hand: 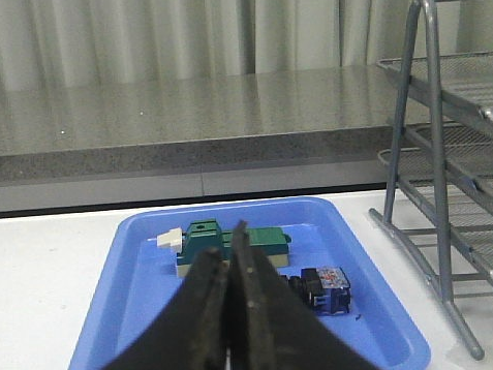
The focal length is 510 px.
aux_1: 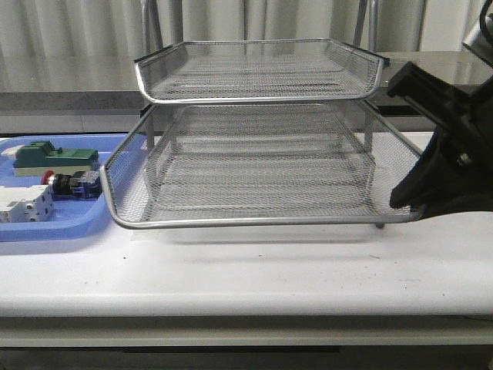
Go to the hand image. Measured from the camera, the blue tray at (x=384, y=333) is 41.7 cm away.
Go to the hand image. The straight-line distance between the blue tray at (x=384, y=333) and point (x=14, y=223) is 52.6 cm.
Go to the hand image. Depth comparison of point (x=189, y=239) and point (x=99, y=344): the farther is point (x=189, y=239).
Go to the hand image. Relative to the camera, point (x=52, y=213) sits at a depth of 73.9 cm.
